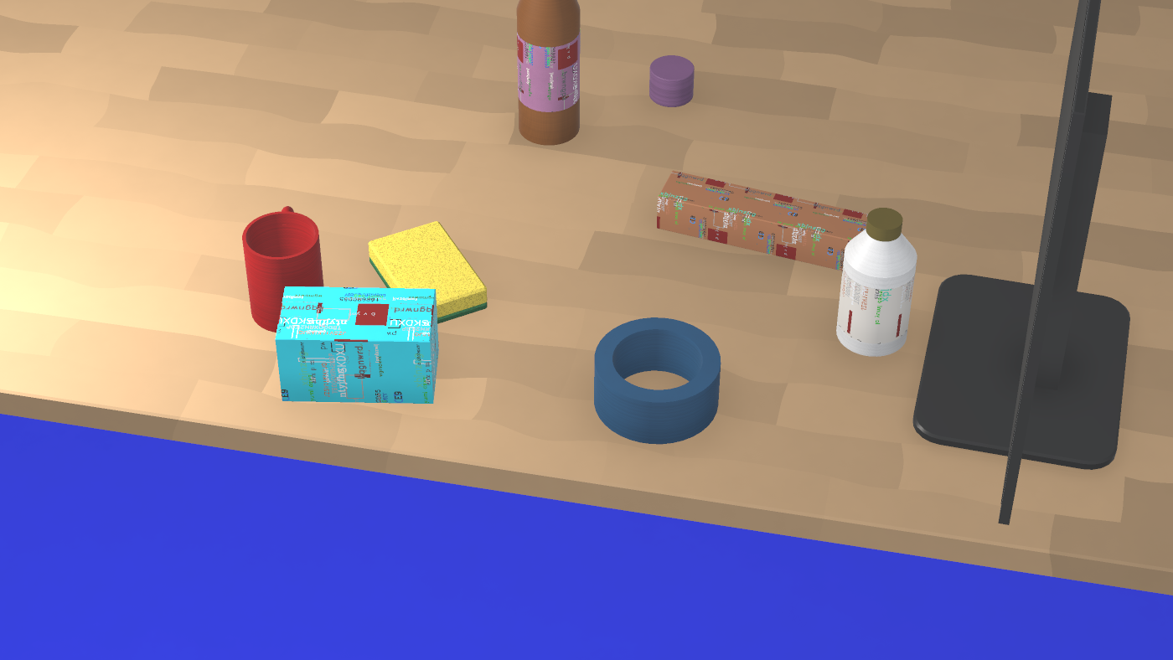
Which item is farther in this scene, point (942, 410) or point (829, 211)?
point (829, 211)

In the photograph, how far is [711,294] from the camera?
204.4cm

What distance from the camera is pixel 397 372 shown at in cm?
191.0

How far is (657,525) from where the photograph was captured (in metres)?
3.062

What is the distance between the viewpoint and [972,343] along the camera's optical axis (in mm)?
1981

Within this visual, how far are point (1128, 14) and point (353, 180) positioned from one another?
2.769ft

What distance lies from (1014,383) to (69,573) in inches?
59.38

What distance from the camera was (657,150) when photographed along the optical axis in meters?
2.205

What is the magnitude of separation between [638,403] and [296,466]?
4.441 ft

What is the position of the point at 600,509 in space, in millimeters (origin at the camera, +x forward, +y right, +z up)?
(3084, 19, -244)

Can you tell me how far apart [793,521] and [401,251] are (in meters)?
0.453

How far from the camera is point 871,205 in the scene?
2142mm

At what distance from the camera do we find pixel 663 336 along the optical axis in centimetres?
194.0

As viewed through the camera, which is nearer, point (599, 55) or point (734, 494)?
point (734, 494)

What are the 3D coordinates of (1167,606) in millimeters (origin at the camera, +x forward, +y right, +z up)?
(2958, 758, -361)

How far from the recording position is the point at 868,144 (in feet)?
7.265
